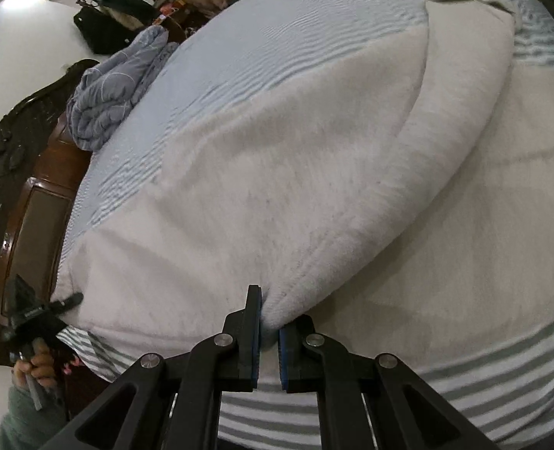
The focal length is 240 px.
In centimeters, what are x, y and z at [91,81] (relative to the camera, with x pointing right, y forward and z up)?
(-78.7, 64.7, 63.2)

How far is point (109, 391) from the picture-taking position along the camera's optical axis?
47 millimetres

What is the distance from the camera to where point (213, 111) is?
0.275 m

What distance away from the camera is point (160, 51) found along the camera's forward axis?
37.07 inches

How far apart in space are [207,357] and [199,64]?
0.596 m

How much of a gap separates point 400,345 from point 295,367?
63 millimetres

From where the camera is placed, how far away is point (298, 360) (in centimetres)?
7.4

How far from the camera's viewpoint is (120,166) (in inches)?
18.17

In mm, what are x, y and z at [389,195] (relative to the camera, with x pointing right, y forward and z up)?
(53, 102, 14)

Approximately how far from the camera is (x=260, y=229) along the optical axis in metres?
0.153

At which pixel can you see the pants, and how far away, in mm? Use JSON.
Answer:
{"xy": [269, 187], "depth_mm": 159}

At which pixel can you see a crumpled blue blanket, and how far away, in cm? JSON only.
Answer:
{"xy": [115, 87], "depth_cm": 68.5}

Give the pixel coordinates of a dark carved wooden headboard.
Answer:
(7,172)

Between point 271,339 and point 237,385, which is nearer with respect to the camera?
point 237,385

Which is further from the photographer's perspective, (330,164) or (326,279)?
(330,164)

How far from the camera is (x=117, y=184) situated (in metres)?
0.427

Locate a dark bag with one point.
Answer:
[103,29]

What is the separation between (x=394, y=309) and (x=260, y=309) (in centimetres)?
6.8

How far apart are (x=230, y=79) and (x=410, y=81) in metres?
0.255

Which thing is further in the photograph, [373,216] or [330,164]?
[330,164]

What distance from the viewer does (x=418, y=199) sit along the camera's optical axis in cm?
10.2
